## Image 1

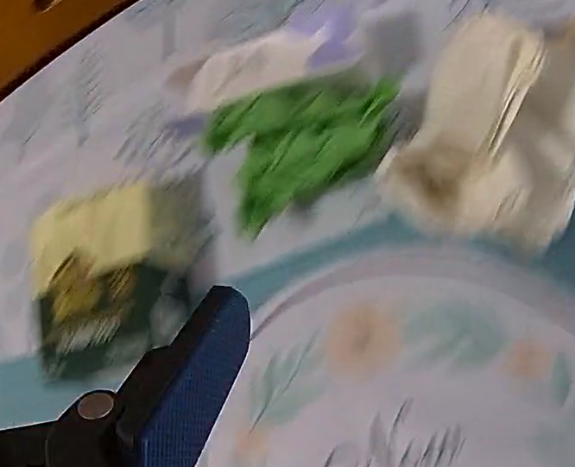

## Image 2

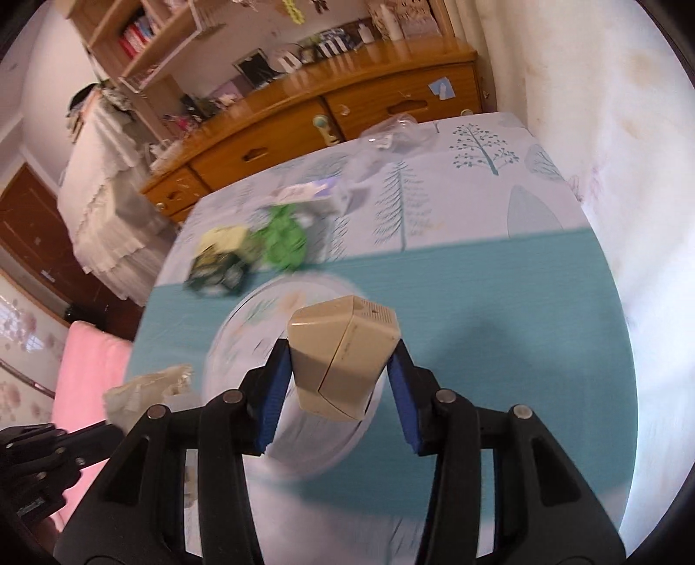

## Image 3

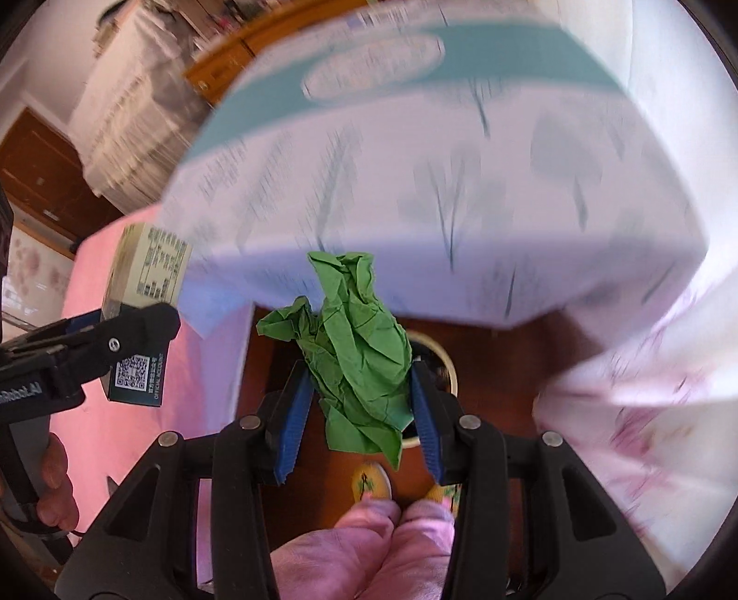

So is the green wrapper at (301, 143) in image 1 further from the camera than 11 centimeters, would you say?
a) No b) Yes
b)
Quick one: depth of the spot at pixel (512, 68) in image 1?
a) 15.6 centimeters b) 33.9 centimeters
a)
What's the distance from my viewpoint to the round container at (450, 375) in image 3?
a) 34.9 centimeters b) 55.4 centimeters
b)
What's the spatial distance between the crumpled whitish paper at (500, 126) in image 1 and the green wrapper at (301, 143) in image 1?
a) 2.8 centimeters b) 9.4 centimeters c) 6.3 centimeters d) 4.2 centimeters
b)
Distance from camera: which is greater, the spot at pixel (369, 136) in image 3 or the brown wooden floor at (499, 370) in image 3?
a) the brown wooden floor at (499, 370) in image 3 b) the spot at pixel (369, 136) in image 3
a)
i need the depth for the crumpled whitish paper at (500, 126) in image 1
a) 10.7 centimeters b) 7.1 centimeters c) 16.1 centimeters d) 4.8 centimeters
c)
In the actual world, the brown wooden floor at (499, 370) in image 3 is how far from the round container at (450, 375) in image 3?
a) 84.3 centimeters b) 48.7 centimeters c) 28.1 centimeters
c)
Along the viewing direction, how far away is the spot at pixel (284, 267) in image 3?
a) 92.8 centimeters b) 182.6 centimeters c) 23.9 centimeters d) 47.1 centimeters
c)
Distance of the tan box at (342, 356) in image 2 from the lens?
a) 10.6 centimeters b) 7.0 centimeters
a)
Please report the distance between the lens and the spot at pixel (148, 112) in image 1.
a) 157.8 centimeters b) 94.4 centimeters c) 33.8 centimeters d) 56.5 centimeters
c)
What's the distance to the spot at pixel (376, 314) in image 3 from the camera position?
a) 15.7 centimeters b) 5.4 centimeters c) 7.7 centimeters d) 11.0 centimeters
d)
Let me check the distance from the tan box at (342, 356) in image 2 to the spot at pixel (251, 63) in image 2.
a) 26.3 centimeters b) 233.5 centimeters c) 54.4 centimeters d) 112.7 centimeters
d)
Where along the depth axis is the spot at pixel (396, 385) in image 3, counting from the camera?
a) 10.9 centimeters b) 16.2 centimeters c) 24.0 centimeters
a)
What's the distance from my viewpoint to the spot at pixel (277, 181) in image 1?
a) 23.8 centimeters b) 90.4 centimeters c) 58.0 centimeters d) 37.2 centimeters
a)
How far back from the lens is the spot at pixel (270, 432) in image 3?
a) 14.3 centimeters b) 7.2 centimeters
b)
